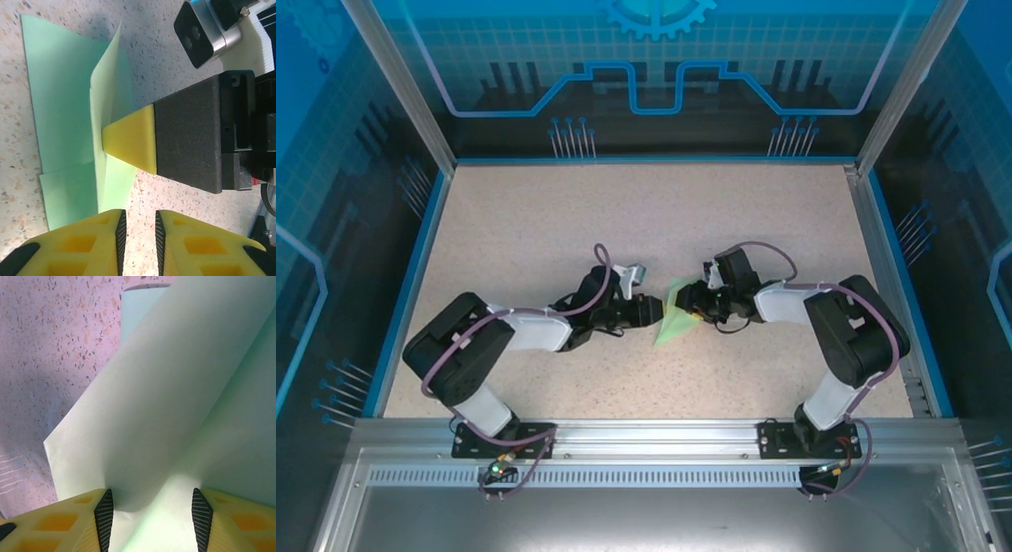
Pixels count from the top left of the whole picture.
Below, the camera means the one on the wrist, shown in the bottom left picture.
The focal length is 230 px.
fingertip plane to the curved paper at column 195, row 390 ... 0.4 in
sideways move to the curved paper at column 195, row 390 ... 0.6 in right
